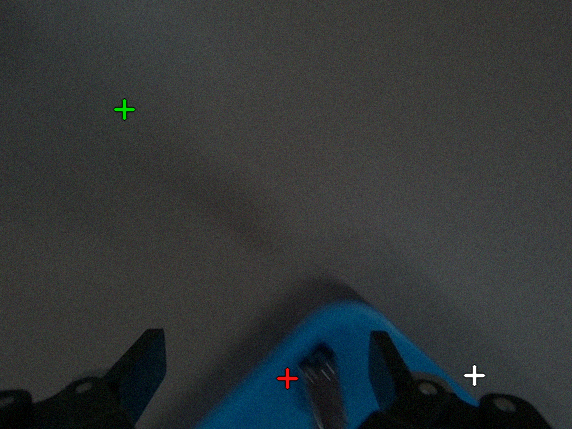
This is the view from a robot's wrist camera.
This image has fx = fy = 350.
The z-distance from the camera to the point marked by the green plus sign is 9 inches.
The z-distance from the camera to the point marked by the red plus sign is 11 inches.
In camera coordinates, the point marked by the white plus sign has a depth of 11 inches.
